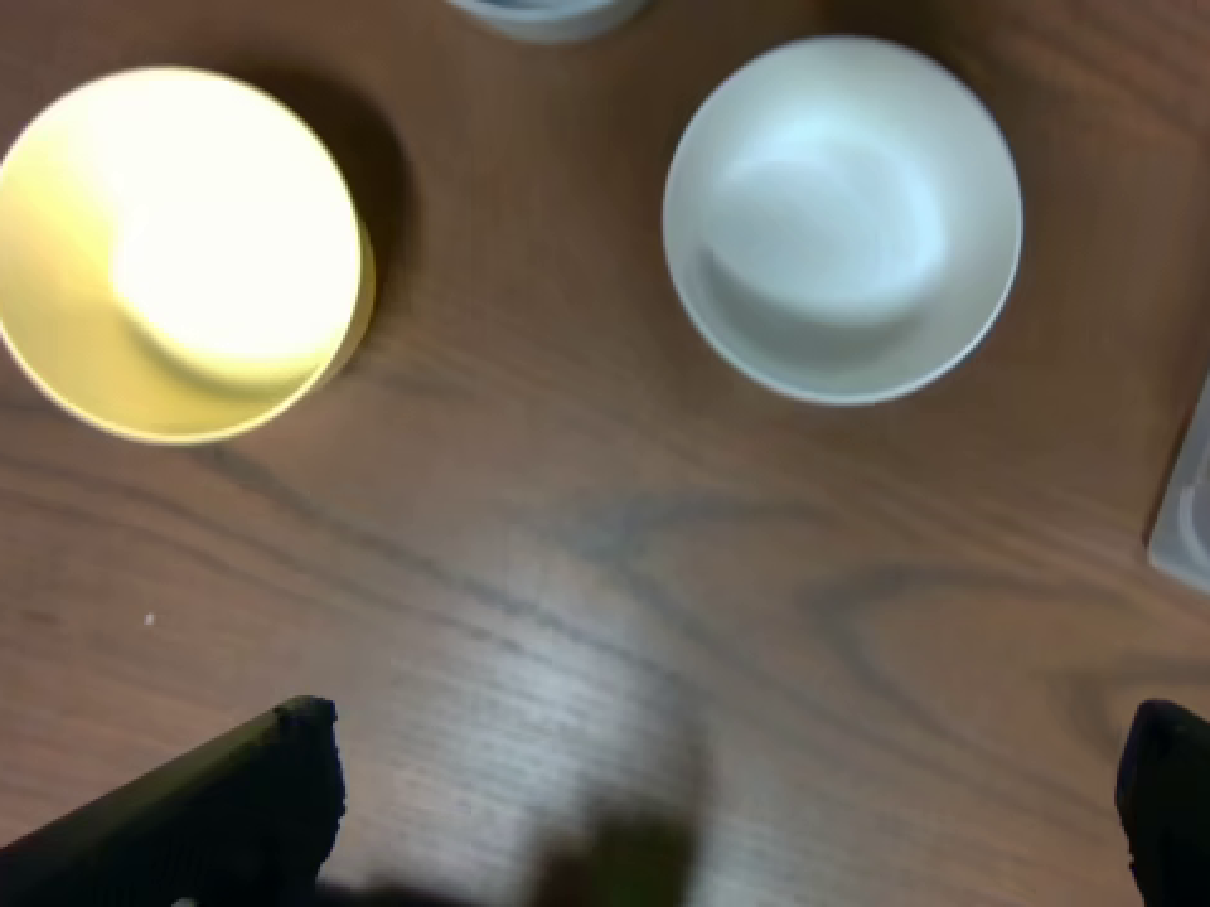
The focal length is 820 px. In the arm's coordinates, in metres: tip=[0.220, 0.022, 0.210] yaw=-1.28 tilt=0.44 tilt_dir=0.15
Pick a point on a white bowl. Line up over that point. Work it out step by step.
White bowl: pixel (845, 190)
Where the gripper would land: (678, 534)
Gap right in the image ~ 0.062 m
Gap up in the image ~ 0.132 m
Image right, in the arm's axes = (cos(yaw), sin(yaw)) = (cos(-1.28), sin(-1.28)) = (0.287, -0.958)
Image up, in the arm's axes = (-sin(yaw), cos(yaw)) = (0.958, 0.287)
Move = gap right * image right + gap up * image up = 0.062 * (0.287, -0.958) + 0.132 * (0.958, 0.287) = (0.144, -0.022) m
New position = tip + move = (0.220, 0.022) + (0.144, -0.022) = (0.364, 0.000) m
Distance to move = sqrt(0.144**2 + (-0.022)**2) = 0.146 m
Lined up before moving (within 0.02 m)? 0.146 >= 0.02, so no
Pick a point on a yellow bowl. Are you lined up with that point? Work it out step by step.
Yellow bowl: pixel (177, 275)
Where the gripper would land: (678, 534)
Gap right in the image ~ -0.187 m
Gap up in the image ~ 0.096 m
Image right, in the arm's axes = (cos(yaw), sin(yaw)) = (cos(-1.28), sin(-1.28)) = (0.287, -0.958)
Image up, in the arm's axes = (-sin(yaw), cos(yaw)) = (0.958, 0.287)
Move = gap right * image right + gap up * image up = -0.187 * (0.287, -0.958) + 0.096 * (0.958, 0.287) = (0.038, 0.207) m
New position = tip + move = (0.220, 0.022) + (0.038, 0.207) = (0.258, 0.229) m
Distance to move = sqrt(0.038**2 + 0.207**2) = 0.210 m
Lined up (within 0.02 m)? 0.210 >= 0.02, so no
